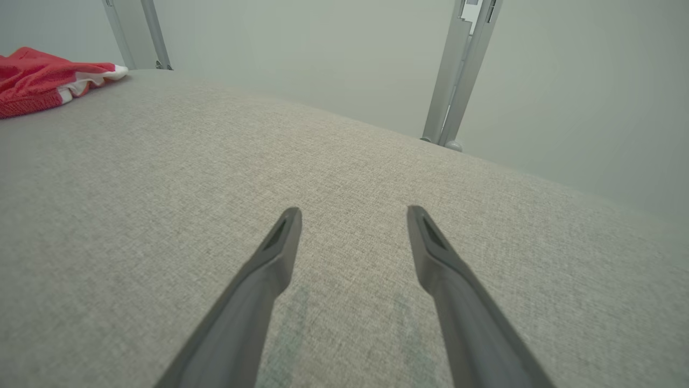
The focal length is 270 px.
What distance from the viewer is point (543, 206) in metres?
0.20

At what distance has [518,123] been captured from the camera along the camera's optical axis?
0.47m

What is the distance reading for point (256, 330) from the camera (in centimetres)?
6.9

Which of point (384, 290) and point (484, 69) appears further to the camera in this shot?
point (484, 69)

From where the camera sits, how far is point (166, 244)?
150 millimetres

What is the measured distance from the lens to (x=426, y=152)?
0.849 ft

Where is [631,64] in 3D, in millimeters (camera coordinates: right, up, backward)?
(406, 182, -343)

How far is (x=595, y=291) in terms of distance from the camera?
14.0 cm

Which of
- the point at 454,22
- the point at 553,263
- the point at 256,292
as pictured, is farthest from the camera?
the point at 454,22

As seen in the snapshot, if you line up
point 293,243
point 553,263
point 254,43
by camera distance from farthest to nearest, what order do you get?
point 254,43 → point 553,263 → point 293,243

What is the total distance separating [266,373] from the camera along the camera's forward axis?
10.1cm

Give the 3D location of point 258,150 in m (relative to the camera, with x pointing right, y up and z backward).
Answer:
(-0.075, 0.038, -0.235)

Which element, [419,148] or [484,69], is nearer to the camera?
[419,148]

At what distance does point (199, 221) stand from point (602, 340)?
225 millimetres

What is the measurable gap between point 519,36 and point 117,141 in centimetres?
54.3

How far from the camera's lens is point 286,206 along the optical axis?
0.589 ft

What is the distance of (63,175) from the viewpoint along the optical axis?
0.631ft

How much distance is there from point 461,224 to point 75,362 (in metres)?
0.21

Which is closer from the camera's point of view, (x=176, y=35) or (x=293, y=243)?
(x=293, y=243)

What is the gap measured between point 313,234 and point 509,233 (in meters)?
0.13

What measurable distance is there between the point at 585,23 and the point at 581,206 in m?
0.32

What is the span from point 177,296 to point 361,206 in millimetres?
117

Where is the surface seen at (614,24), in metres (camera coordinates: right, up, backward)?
(0.369, 0.230, -0.331)
